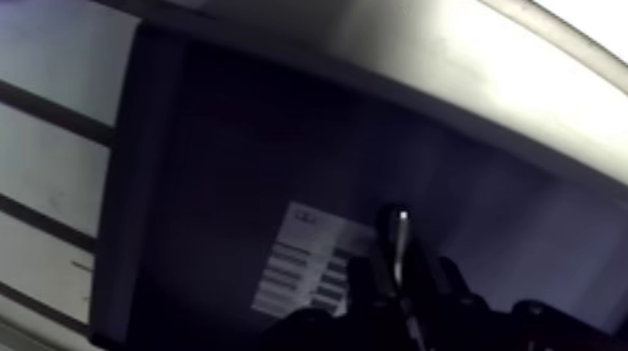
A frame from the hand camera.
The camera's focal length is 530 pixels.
Prompt: Determine the distance from the spot at (148,201) to the white printed label at (311,258). Write numbers in words.
Response: Six centimetres

Prompt: Determine the distance from the spot at (174,90) to the spot at (490,22). Write numbers in words.
Response: Ten centimetres

Prompt: Determine the distance from the spot at (12,172) to the spot at (80,167). Write numbers in words.
Response: Three centimetres

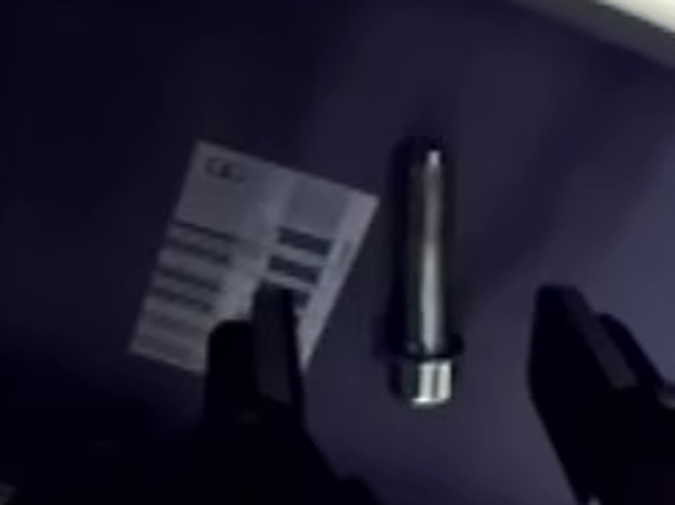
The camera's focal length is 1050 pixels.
Prompt: Determine the distance from the white barcode label at (244,255) to the dark tray at (39,28). Write numbers in words.
Response: Six centimetres

Prompt: Determine the distance from the spot at (370,402) to the spot at (577,140). Write numbers in words.
Response: Seven centimetres

Prompt: Determine the distance from the spot at (225,88) to the spot at (362,293). Write numbers in words.
Response: Five centimetres

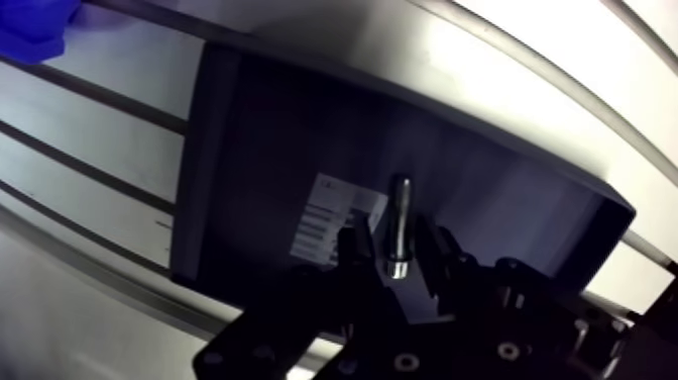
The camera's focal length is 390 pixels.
Prompt: Determine the distance from the black tray at (207,172) to the spot at (603,288). Write numbers in words.
Response: Twenty-five centimetres

Prompt: Determine the distance from the white label at (324,217) to the spot at (95,233). Write numbers in words.
Response: Sixteen centimetres

Prompt: Determine the distance from the spot at (573,322) to the spot at (27,267). Write numbers in words.
Response: Thirty-four centimetres

